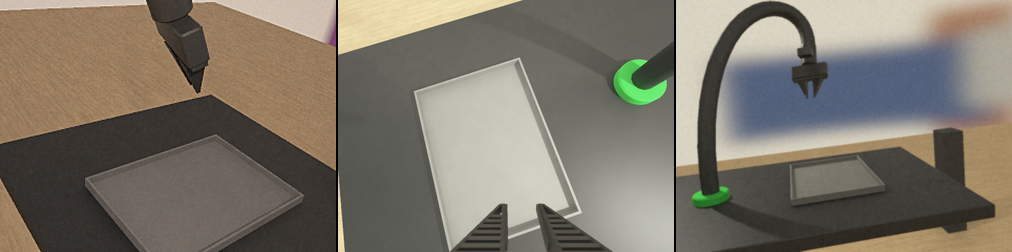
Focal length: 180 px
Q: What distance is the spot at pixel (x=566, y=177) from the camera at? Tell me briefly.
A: 31.4 centimetres or so.
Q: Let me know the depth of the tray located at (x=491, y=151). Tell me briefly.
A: 34.3 centimetres.
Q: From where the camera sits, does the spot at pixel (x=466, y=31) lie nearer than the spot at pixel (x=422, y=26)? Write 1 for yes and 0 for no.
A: 1
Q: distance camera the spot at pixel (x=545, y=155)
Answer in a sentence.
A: I'd say 33.7 centimetres.
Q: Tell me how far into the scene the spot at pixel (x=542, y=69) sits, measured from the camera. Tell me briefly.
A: Roughly 38.3 centimetres from the viewpoint.
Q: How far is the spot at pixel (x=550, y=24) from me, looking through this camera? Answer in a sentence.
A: I'd estimate 40.8 centimetres.
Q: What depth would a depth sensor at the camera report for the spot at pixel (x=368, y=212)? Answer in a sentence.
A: The spot at pixel (x=368, y=212) sits about 33.0 centimetres away.
